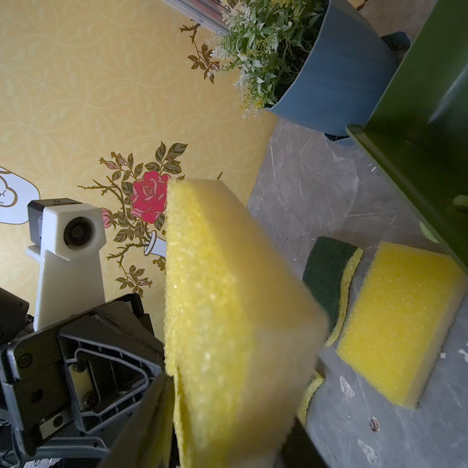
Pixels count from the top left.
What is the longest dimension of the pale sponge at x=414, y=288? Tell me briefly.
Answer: About 11.2 cm, I think.
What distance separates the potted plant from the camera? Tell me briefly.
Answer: About 29.7 cm from the camera.
